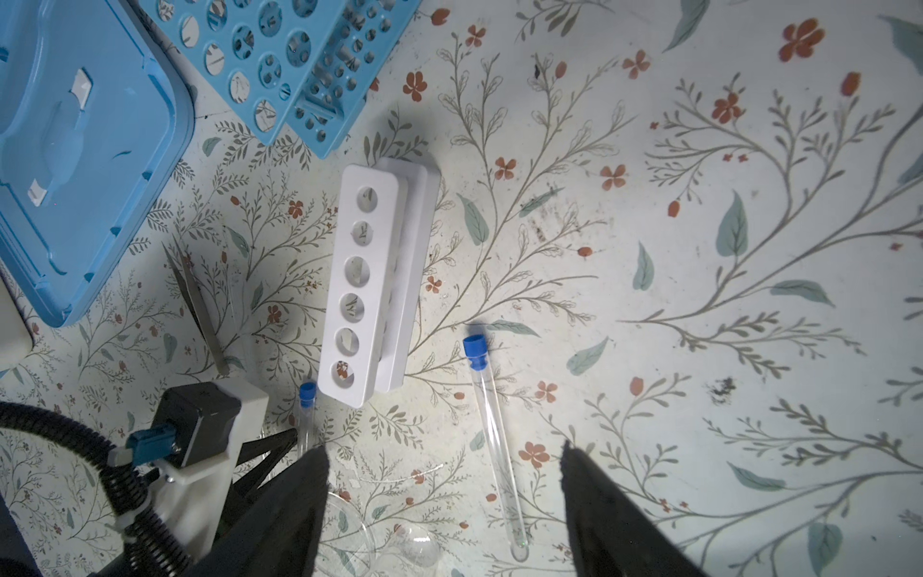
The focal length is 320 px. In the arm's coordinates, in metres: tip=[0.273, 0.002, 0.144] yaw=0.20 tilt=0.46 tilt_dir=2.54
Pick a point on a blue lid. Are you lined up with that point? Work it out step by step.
Blue lid: pixel (476, 343)
Where the gripper would land: (504, 331)
Offset right in the picture ≈ -0.016 m
Offset up in the picture ≈ -0.005 m
Picture right, in the arm's axes = (cos(yaw), sin(yaw)) = (cos(0.20), sin(0.20)) = (0.980, 0.199)
Picture up, in the arm's axes = (-sin(yaw), cos(yaw)) = (-0.199, 0.980)
Move = offset right × picture right + offset up × picture up = -0.016 × (0.980, 0.199) + (-0.005) × (-0.199, 0.980) = (-0.015, -0.008) m
Target = tip + move = (0.273, 0.002) + (-0.015, -0.008) = (0.258, -0.006) m
Length of the move = √((-0.015)² + (-0.008)²) = 0.017 m
Lined up (within 0.02 m)? 0.017 < 0.02, so yes
